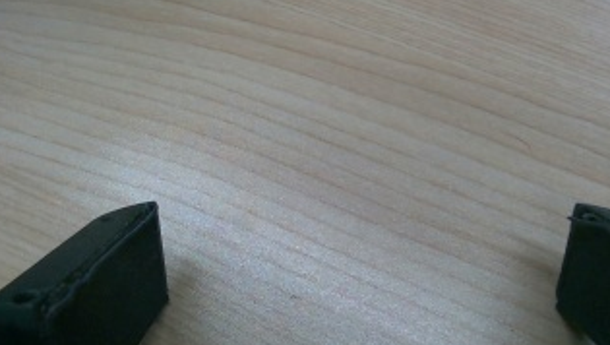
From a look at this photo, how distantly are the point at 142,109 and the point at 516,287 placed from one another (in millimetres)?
110

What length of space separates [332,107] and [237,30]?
4.3 centimetres

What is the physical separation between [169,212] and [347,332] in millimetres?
53

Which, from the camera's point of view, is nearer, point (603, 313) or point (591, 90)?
point (603, 313)

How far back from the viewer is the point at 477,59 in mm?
128

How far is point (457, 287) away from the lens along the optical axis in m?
0.095

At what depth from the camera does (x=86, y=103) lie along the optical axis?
126mm

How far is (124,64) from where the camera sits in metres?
0.133

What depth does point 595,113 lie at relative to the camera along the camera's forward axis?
0.381 ft

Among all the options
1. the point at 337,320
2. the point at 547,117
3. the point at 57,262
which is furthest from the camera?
the point at 547,117

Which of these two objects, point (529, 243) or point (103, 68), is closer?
point (529, 243)

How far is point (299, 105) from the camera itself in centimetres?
12.2

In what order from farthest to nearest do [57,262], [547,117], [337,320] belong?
[547,117], [337,320], [57,262]

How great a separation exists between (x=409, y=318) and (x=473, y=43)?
88 millimetres

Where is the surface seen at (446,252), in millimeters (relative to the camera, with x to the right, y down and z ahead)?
(34, 19, 99)

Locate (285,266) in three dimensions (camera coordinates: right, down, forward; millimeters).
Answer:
(-5, 22, 100)

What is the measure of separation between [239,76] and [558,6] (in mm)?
107

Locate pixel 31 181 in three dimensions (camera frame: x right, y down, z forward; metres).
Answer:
(-0.072, 0.002, 0.114)

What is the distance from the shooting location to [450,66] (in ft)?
0.416

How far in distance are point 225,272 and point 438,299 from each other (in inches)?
1.97

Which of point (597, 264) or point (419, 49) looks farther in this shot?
point (419, 49)

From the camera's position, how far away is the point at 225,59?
132mm

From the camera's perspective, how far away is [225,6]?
0.472 ft
